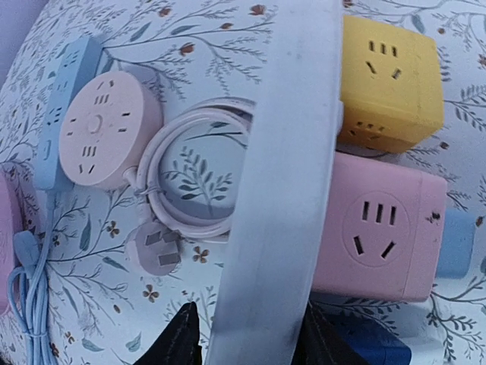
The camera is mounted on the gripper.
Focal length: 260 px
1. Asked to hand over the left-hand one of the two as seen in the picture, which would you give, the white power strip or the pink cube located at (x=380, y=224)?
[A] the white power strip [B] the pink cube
[A]
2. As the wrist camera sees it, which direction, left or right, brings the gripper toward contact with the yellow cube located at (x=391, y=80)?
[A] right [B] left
[A]
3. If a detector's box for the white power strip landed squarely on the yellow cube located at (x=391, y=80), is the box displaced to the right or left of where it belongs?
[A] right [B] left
[A]
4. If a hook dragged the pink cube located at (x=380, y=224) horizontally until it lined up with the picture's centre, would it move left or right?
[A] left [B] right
[A]
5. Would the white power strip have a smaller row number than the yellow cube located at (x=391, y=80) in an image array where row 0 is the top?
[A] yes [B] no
[B]
